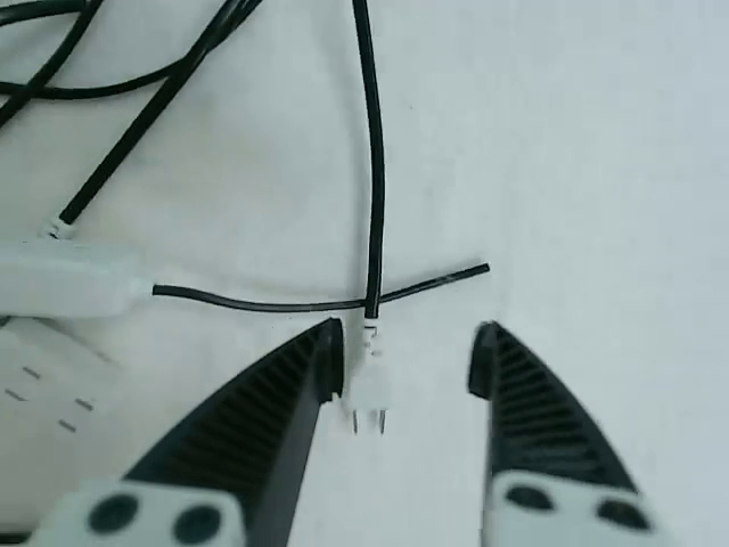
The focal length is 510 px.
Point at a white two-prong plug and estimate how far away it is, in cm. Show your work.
Position in the image: (368, 396)
Opposite edges: (369, 319), (369, 415)
Apparent span = 415 - 319 = 96 px
Real span ≈ 4.2 cm
Depth = focal length × real span / apparent span = 510 × 4.2 / 96 = 22.3 cm
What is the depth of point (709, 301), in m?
0.218
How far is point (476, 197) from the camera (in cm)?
20.6
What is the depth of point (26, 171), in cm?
19.6
